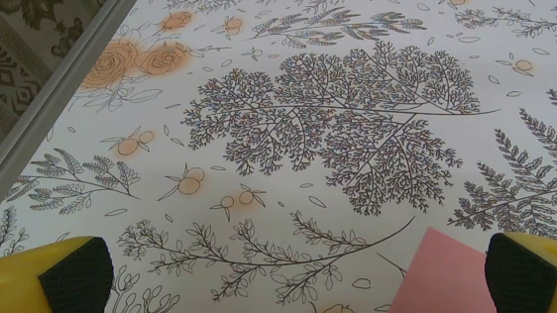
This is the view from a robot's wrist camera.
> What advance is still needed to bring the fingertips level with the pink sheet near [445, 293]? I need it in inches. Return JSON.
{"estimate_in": 1.2}
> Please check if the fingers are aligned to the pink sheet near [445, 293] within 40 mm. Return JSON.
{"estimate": false}
